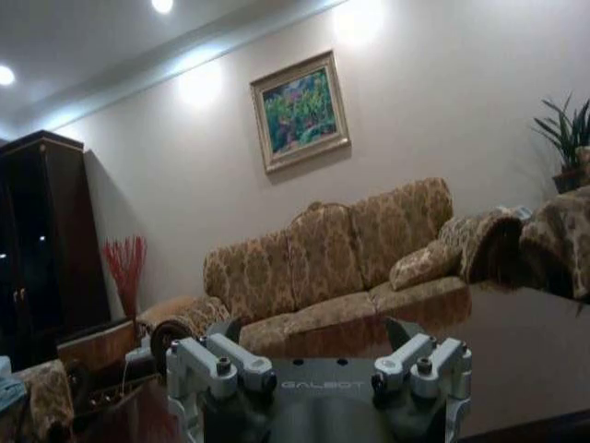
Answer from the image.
### Would a 0.36 m slot accommodate the painting widthwise?
a) Yes
b) No
b)

### Please report the distance between the lens and the dark cabinet.
a) 1.36 m
b) 2.65 m
c) 0.69 m
d) 5.18 m
b)

### camera to the sofa distance pls
a) 3.77 m
b) 2.35 m
b)

### Tell me which of the painting and the table sits nearer to the lens.
a) the table
b) the painting
a)

